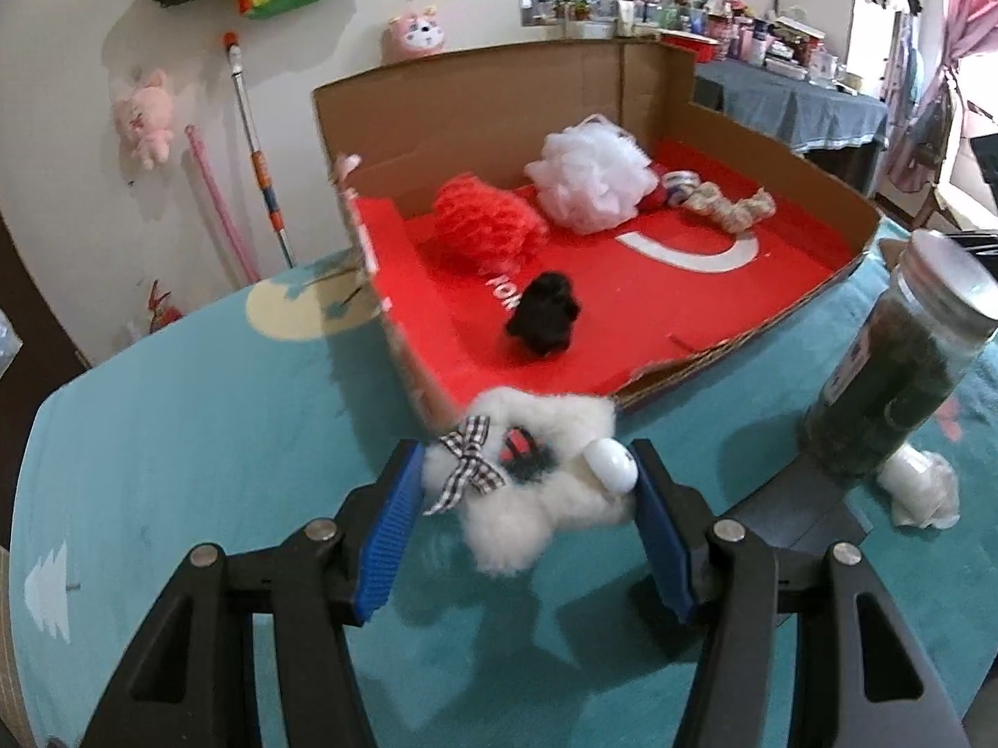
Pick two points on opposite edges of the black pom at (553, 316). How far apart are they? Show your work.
Real size ≈ 3.4 cm
Opposite edges: (518, 299), (573, 327)
Apparent size = √((573 - 518)² + (327 - 299)²) = 62 px
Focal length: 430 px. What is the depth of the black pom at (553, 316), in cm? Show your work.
Distance from the camera = focal length · real size / apparent size = 430 · 3.4 / 62 = 23.6 cm
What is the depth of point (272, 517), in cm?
17.5
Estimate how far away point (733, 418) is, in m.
0.209
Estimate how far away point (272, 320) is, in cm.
27.9
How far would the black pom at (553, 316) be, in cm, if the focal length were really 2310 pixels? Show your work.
Distance from the camera = focal length · real size / apparent size = 2310 · 3.4 / 62 = 126.7 cm
